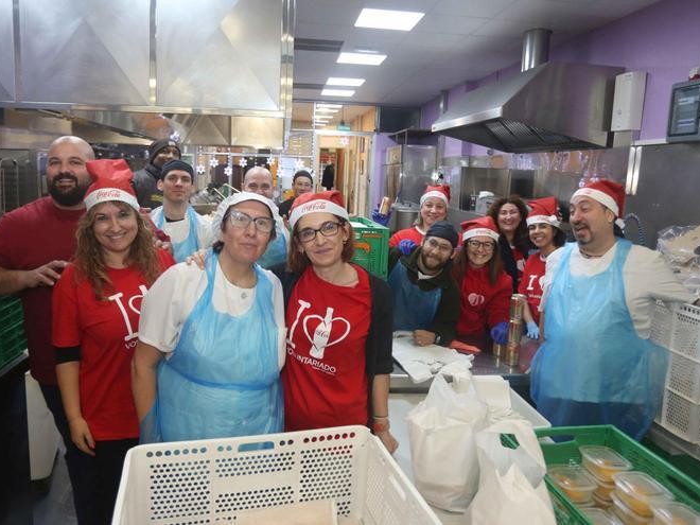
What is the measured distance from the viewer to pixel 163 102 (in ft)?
9.58

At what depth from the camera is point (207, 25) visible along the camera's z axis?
9.56 feet

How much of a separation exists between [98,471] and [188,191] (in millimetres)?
1575

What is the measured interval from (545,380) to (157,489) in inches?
68.0

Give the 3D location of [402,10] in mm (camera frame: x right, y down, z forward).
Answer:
(446, -2167, 4488)

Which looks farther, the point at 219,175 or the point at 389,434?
the point at 219,175

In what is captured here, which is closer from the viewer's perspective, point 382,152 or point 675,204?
point 675,204

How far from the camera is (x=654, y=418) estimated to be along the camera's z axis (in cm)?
212

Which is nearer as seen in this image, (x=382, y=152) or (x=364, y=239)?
(x=364, y=239)

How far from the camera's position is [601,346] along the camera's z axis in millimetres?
2103

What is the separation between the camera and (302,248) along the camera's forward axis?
1638 millimetres

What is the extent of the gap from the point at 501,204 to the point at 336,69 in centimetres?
447

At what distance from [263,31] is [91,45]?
0.95 m

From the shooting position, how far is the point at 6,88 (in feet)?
9.09

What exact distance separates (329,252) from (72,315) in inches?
32.0

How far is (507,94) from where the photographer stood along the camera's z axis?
175 inches

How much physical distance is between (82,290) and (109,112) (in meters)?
2.09

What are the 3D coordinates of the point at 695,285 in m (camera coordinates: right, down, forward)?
(1.58, 0.11, 2.47)

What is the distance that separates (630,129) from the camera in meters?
4.23

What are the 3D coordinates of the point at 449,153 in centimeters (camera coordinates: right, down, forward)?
(163, -181, 869)

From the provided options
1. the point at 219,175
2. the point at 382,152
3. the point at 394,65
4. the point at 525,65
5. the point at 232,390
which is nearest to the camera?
the point at 232,390

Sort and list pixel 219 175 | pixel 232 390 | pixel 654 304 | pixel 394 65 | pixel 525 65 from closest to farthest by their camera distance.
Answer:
pixel 232 390 < pixel 654 304 < pixel 525 65 < pixel 394 65 < pixel 219 175

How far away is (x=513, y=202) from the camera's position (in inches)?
135
